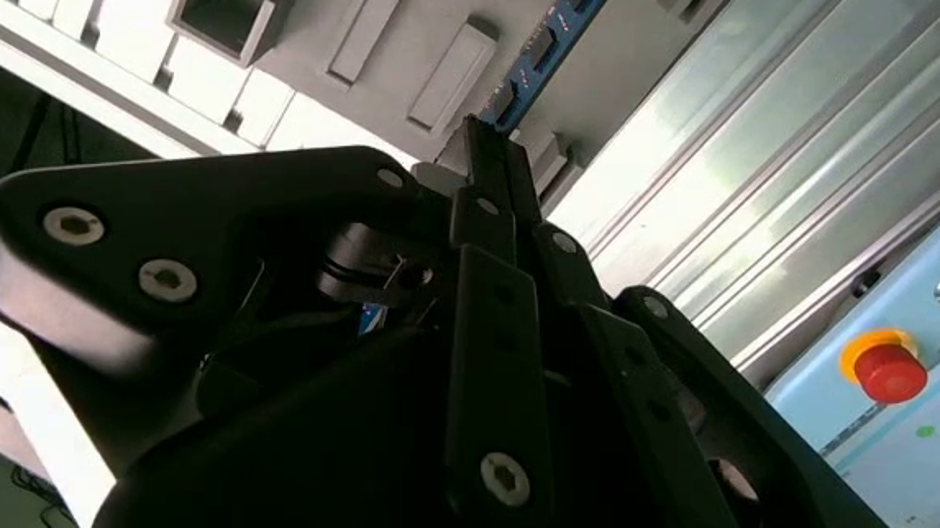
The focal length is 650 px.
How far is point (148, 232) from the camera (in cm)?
7.7
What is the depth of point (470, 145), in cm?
15.1
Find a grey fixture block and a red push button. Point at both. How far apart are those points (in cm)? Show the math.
Grey fixture block: pixel (453, 77), depth ≈ 29.6 cm
Red push button: pixel (891, 376), depth ≈ 31.2 cm
Offset across the image ≈ 25.6 cm
Depth offset = 31.2 − 29.6 = 1.6 cm
Distance = √(offset across the image² + depth offset²) = √(25.6² + 1.6²) = 25.6 cm
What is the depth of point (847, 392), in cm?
34.1
